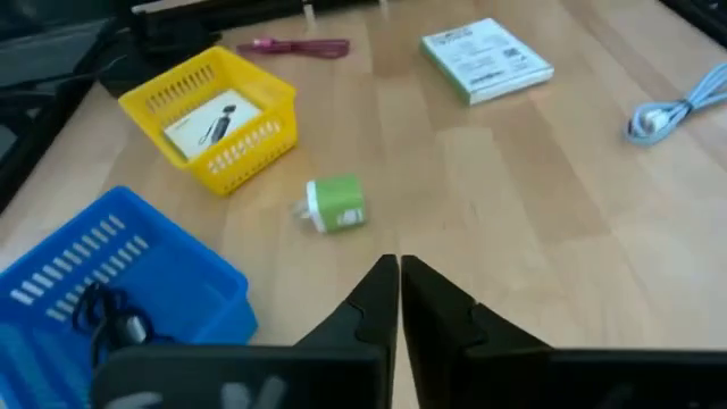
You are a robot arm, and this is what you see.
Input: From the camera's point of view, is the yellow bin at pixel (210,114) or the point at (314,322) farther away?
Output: the yellow bin at pixel (210,114)
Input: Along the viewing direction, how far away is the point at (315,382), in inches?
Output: 1.4 in
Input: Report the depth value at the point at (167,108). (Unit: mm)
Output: 374 mm
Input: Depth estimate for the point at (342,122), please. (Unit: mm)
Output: 363 mm
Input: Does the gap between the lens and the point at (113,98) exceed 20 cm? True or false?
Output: true
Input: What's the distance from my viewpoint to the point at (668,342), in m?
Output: 0.197 m
